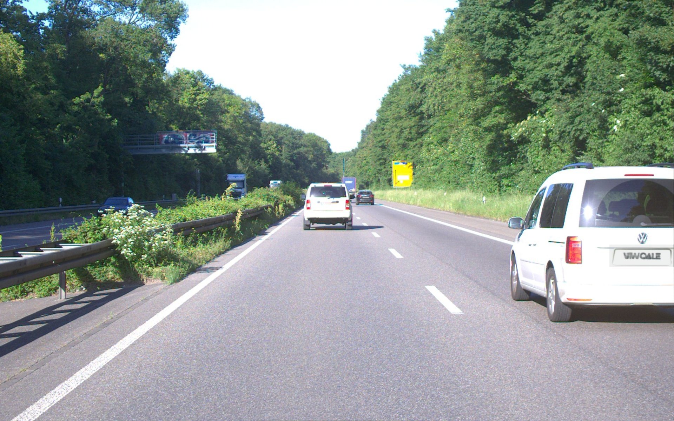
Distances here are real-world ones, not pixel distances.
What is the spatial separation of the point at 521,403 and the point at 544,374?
1169mm

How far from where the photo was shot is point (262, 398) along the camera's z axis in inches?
341

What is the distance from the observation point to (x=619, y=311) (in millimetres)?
12162

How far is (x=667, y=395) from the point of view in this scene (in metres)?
8.98

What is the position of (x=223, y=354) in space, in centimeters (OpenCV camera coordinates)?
(-101, 134, 1098)

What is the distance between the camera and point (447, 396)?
893 cm

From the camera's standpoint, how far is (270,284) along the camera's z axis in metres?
19.0

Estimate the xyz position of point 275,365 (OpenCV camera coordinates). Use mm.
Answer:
(-514, 1367, 10427)

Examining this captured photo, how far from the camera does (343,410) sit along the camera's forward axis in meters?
8.26

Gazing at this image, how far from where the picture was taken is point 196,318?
14059 millimetres

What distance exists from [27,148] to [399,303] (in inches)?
2325

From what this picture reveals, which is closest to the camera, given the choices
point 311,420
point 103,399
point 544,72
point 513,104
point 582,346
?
point 311,420

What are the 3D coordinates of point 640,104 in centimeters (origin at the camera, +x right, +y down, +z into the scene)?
(1186, -394, 4668)

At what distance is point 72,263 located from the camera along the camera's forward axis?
1693cm

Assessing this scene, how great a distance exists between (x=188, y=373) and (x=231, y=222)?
2406 cm

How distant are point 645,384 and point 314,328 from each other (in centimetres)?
461

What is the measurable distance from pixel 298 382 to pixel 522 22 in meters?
57.3

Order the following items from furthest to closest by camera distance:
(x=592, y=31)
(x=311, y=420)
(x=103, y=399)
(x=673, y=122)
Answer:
(x=592, y=31) → (x=673, y=122) → (x=103, y=399) → (x=311, y=420)

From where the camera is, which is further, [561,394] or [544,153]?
[544,153]

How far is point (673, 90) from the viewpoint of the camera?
1612 inches

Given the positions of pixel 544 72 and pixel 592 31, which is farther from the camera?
pixel 544 72

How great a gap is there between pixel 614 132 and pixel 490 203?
64.6 feet

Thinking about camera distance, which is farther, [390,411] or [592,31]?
[592,31]
